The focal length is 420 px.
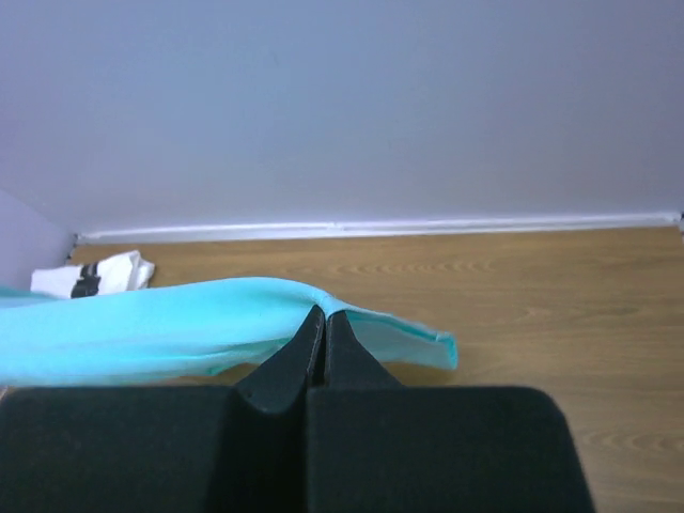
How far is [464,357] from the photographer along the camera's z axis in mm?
574

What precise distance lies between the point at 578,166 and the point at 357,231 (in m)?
0.346

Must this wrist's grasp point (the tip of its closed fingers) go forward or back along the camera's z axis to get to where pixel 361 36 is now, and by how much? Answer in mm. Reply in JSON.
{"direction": "forward", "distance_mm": 287}

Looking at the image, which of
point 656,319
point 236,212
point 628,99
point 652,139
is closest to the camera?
point 628,99

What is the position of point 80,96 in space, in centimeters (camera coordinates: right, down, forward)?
(-36.2, -22.2, 56.8)

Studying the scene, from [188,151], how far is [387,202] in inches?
12.56

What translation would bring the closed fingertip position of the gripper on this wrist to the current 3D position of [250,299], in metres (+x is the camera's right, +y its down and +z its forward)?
(-0.033, -0.003, 0.024)

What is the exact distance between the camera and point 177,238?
32.86 inches

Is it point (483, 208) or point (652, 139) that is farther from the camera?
point (483, 208)

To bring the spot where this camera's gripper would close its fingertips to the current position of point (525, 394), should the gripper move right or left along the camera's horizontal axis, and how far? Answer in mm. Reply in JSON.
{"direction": "right", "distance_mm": 21}

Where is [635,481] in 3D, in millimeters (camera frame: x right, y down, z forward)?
(323, 248, 461)

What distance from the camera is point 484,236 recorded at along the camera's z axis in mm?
656

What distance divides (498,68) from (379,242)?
1.078ft

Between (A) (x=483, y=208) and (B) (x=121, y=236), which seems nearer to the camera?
(A) (x=483, y=208)

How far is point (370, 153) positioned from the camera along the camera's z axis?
1.927ft

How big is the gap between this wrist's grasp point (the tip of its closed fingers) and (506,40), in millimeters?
395

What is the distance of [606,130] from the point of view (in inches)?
19.50

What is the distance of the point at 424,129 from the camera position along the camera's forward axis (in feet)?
1.757

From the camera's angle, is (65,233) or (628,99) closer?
(628,99)

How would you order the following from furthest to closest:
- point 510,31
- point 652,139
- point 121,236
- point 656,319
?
point 121,236 → point 656,319 → point 652,139 → point 510,31

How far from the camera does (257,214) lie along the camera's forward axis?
0.768 metres

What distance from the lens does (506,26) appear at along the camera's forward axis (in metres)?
0.404

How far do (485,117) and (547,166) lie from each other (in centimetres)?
12.7

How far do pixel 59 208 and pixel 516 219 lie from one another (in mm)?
884

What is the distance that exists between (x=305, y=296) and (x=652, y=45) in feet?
1.468

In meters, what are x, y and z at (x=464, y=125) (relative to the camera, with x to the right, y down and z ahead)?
(0.148, -0.165, 0.519)

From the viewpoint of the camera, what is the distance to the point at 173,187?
2.395ft
